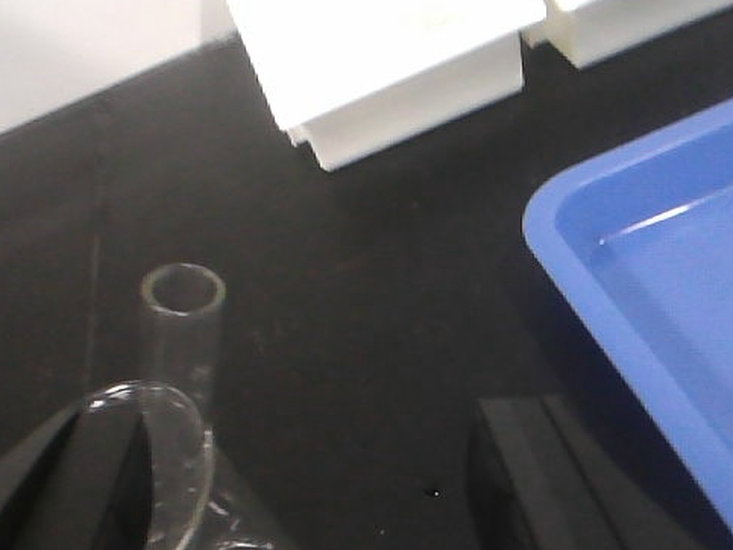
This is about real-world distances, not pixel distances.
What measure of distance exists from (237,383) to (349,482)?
0.289 feet

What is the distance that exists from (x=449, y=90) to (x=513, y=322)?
16.0cm

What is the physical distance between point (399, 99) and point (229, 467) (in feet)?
0.735

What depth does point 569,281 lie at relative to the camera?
1.030ft

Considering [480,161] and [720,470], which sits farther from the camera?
[480,161]

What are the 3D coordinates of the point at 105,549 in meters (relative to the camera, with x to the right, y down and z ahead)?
(-0.030, 0.032, 0.086)

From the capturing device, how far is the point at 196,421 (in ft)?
0.695

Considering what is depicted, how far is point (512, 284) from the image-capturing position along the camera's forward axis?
363 mm

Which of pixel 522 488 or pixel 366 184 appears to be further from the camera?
pixel 366 184

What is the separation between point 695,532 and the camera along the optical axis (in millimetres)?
263

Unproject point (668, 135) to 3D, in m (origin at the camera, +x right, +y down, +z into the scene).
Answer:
(0.135, -0.063, 0.351)

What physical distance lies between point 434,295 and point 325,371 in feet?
0.216

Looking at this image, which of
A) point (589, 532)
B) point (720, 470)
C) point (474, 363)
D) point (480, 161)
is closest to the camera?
point (589, 532)

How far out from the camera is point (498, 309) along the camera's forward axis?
355 millimetres

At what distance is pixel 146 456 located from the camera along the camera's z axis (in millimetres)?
108

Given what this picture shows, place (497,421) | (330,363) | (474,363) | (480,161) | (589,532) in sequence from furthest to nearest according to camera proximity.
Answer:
1. (480,161)
2. (330,363)
3. (474,363)
4. (497,421)
5. (589,532)

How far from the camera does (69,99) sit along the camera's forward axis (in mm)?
662

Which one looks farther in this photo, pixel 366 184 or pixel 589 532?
pixel 366 184

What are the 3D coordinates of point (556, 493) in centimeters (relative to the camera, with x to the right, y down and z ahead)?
(2.2, 2.6, 9.3)

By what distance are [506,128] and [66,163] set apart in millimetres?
374

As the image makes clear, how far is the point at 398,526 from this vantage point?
296mm

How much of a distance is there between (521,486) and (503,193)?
12.92 inches

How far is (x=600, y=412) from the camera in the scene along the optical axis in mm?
303
